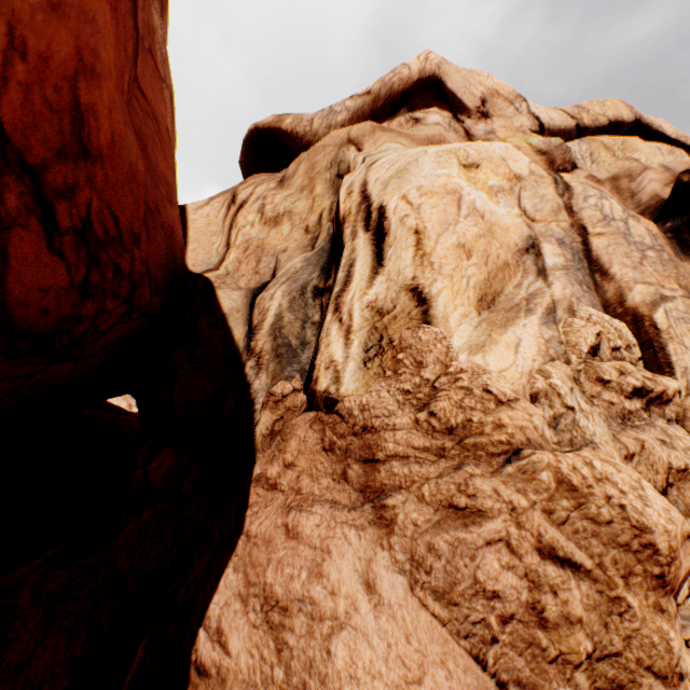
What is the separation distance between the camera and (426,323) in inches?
163

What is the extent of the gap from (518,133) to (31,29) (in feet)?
39.8

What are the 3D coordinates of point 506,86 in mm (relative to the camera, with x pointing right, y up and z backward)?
(5219, 8361, -11172)

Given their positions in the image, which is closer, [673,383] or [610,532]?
[610,532]

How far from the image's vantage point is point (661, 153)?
42.1 feet

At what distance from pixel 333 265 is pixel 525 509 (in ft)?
14.4

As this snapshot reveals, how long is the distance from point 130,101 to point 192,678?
621 cm

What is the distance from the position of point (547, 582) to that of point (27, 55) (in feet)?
18.3

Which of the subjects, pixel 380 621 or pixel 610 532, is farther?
pixel 380 621

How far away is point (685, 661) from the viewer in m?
2.26

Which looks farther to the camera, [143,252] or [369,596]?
[143,252]

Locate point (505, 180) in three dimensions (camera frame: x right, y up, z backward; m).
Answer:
(2.87, 2.95, -6.19)

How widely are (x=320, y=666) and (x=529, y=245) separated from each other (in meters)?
5.62

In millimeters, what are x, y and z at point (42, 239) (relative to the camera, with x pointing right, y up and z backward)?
(-3041, 1057, -3469)

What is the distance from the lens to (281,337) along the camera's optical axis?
5570 mm

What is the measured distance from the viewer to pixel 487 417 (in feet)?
10.7

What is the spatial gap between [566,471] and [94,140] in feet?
17.4

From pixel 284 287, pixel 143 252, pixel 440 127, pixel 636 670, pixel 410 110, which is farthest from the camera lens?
pixel 410 110

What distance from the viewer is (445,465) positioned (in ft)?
10.3

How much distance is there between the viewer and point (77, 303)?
160 inches

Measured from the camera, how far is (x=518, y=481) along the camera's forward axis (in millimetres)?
2740

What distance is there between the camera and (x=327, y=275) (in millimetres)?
5938

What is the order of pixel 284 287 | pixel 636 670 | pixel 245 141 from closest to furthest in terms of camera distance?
pixel 636 670 < pixel 284 287 < pixel 245 141
